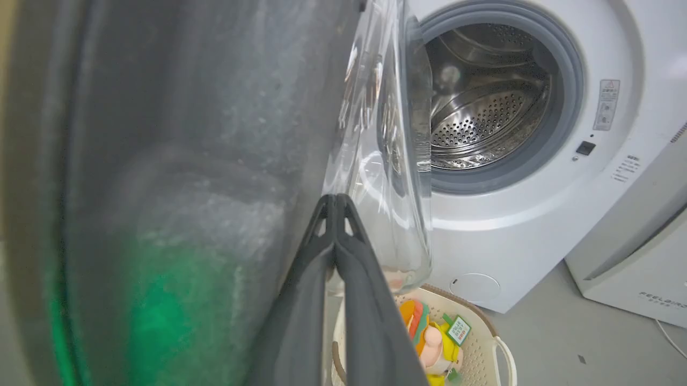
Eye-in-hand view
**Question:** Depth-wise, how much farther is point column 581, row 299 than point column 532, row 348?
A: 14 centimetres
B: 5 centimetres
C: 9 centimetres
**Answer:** A

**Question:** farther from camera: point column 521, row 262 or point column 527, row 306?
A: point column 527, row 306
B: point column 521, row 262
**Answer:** A

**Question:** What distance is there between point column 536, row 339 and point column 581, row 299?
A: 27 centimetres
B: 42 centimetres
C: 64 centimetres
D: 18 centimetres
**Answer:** A

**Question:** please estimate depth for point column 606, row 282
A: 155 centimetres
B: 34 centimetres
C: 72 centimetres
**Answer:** C

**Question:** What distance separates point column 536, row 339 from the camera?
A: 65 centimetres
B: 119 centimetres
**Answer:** A

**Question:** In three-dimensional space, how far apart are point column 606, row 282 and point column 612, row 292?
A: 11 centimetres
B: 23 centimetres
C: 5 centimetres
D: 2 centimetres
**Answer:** C

